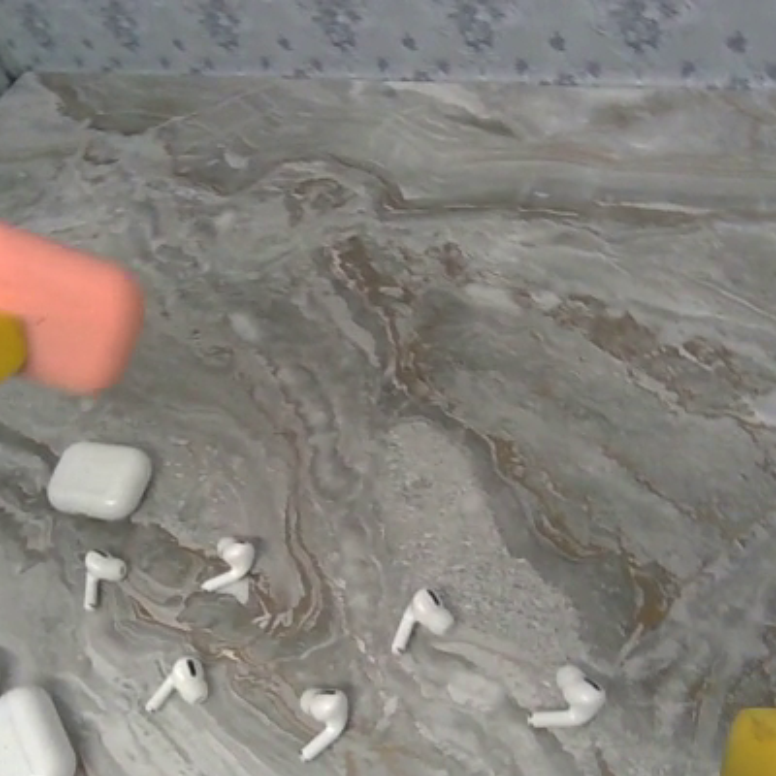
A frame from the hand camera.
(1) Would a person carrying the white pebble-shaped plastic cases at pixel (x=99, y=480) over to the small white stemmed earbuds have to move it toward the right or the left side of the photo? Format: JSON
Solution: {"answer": "right"}
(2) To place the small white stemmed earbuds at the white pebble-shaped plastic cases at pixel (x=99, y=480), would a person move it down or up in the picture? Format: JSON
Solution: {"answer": "up"}
